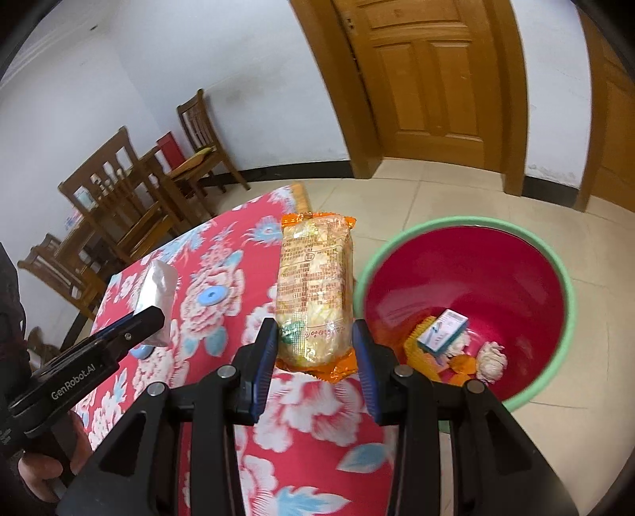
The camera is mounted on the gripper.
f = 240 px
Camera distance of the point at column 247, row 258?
Approximately 0.325 m.
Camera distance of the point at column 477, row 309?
Approximately 0.346 m.
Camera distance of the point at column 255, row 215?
Approximately 0.398 m.
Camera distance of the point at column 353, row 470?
Approximately 0.125 m.
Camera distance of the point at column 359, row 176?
Approximately 1.380 m.
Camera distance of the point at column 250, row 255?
Approximately 0.328 m.
